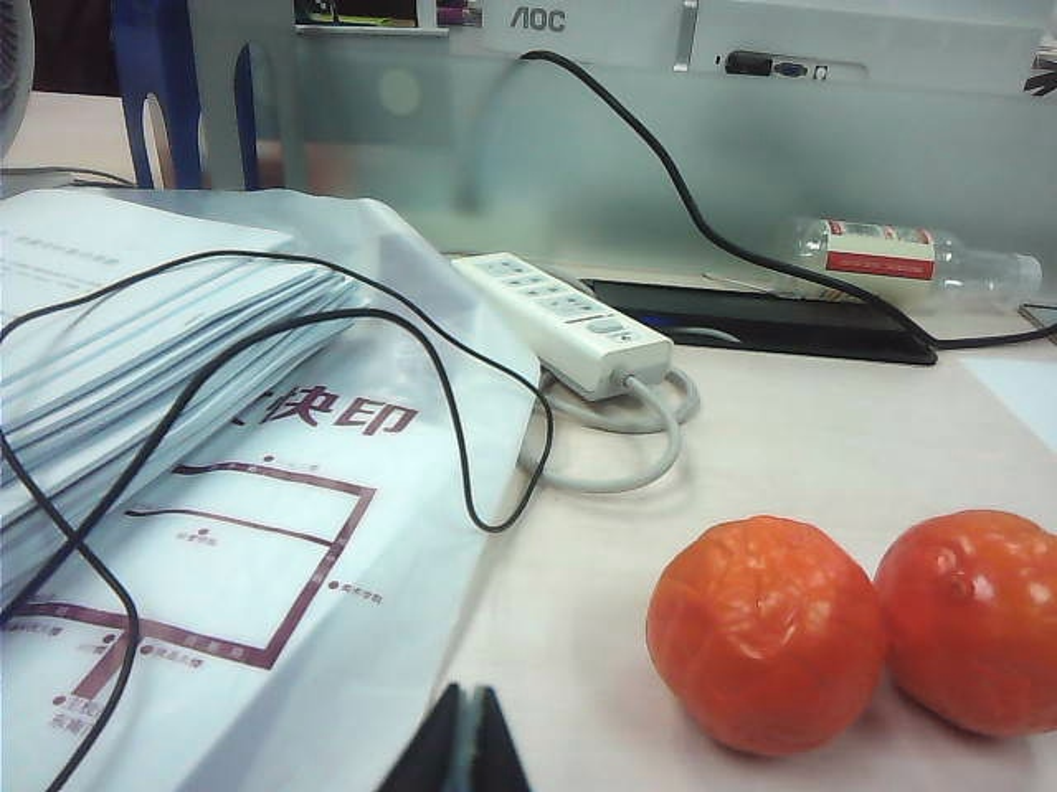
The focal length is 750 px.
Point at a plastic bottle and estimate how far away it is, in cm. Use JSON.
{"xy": [909, 264], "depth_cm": 58.5}
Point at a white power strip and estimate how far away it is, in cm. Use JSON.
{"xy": [582, 339], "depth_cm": 44.2}
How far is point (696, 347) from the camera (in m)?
0.54
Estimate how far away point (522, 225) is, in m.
0.66
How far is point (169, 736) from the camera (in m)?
0.23
